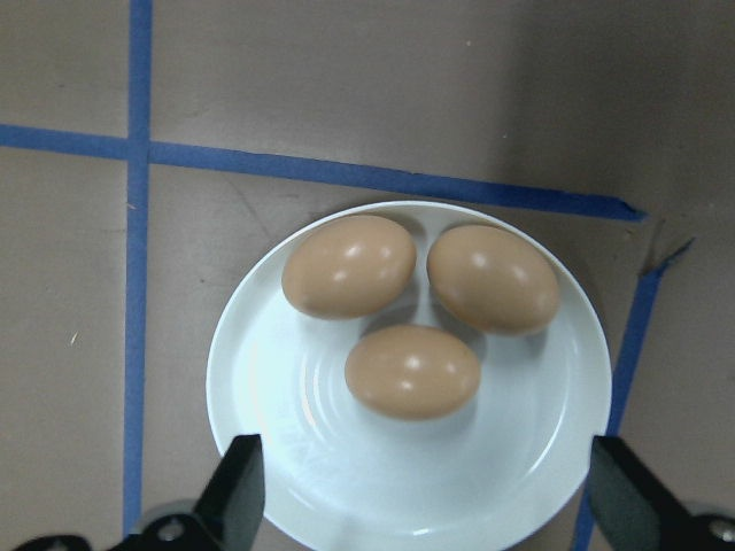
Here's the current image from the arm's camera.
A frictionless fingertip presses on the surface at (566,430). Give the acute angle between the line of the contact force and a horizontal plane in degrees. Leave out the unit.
69

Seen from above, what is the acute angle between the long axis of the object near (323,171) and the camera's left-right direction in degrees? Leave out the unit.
7

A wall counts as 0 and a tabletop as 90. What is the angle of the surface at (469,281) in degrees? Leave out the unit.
74

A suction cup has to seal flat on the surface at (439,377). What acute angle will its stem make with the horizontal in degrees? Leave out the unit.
79

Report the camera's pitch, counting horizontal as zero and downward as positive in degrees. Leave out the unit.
76

